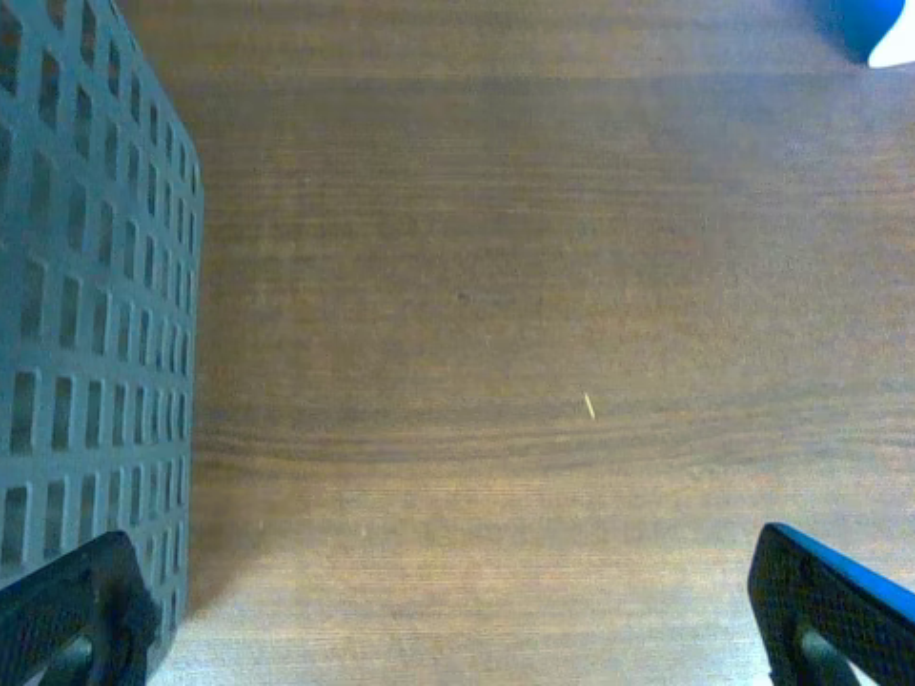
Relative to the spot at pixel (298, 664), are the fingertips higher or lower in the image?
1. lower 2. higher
2

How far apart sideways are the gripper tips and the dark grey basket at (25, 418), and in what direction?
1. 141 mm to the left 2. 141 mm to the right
1

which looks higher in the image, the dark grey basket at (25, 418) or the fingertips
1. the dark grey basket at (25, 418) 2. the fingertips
1

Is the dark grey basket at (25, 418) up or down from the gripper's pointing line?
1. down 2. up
1

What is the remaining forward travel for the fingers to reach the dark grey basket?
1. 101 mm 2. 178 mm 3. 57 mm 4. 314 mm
1

